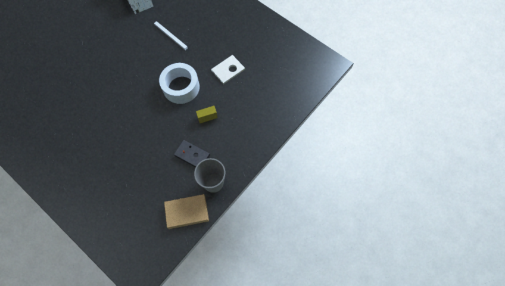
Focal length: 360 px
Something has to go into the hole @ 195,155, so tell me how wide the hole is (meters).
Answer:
0.014
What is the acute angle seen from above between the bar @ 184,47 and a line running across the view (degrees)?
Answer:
43
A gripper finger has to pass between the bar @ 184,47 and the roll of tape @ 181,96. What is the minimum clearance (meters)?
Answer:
0.079
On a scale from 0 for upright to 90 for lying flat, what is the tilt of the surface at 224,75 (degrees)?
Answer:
90
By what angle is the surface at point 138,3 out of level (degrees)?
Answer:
90
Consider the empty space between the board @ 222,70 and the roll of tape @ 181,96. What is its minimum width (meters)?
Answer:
0.051
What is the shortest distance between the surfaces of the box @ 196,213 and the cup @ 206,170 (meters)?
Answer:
0.013
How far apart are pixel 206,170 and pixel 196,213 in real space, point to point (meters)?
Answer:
0.110
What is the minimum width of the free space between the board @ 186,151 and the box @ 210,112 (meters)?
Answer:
0.068
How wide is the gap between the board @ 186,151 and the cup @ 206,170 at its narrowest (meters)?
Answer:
0.022
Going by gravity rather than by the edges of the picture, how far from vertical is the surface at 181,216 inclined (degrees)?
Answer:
90
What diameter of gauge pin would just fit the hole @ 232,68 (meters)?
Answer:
0.026
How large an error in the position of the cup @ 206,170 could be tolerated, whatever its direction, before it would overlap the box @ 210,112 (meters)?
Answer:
0.148
